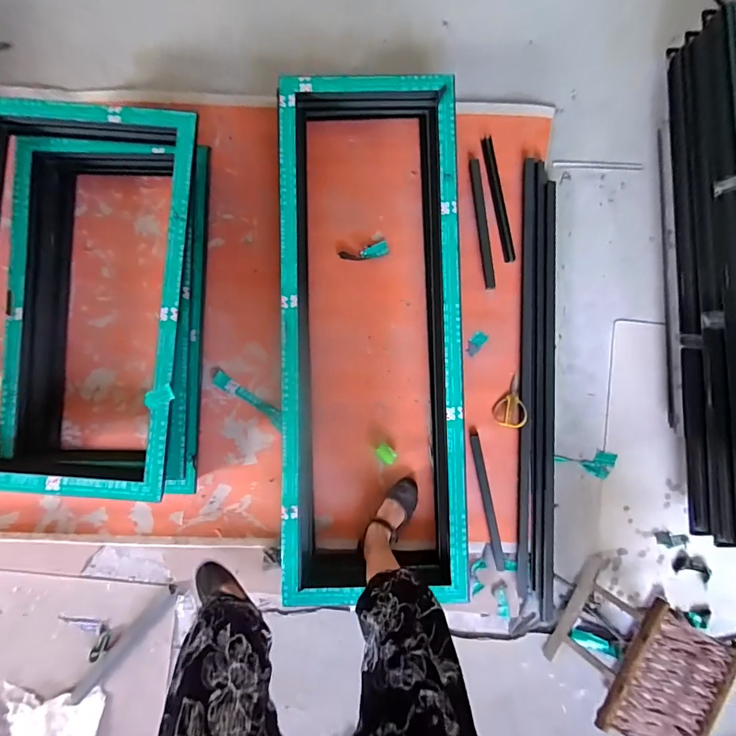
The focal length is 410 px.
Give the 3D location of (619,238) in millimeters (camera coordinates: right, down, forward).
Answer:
(796, -410, 1300)

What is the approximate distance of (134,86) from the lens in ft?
4.196

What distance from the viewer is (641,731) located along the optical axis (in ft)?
3.102

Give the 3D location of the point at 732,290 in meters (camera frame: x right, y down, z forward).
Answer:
(0.960, -0.203, 1.082)

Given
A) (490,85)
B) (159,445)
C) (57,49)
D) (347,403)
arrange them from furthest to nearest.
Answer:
(57,49)
(490,85)
(347,403)
(159,445)

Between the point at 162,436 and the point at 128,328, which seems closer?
the point at 162,436

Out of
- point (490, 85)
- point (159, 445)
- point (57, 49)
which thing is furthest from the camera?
point (57, 49)

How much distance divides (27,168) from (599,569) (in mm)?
1982

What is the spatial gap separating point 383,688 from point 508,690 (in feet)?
3.149

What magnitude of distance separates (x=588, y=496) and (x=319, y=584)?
0.851 meters

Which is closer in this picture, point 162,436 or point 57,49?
point 162,436

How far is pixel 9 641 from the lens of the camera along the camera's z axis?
1.206 meters

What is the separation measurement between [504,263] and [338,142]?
2.038ft

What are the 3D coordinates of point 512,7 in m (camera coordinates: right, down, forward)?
(0.441, -1.103, 1.258)

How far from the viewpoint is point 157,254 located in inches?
48.59

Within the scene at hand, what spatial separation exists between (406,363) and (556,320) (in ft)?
1.586

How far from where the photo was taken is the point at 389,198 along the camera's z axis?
128.0 cm

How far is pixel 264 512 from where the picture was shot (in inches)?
48.05

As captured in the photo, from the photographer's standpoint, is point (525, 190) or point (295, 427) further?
point (525, 190)

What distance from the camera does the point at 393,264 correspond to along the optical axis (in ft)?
4.149

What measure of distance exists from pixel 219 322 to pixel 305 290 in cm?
28.2

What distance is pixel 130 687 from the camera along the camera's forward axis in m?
1.184

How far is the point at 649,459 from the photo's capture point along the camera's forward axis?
1.270m
